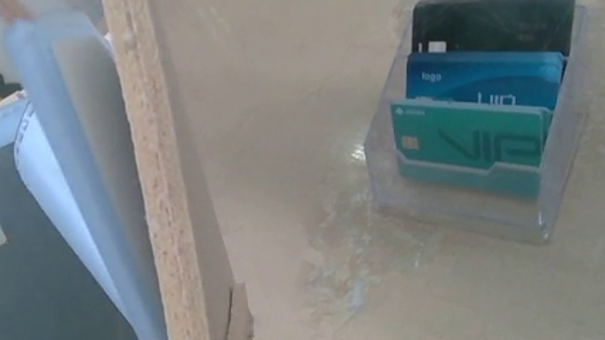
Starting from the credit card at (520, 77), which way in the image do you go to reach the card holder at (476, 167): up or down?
Down.
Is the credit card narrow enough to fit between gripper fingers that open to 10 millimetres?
No.
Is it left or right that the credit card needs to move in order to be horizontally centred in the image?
Left.
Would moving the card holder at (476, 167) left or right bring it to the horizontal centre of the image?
Left.
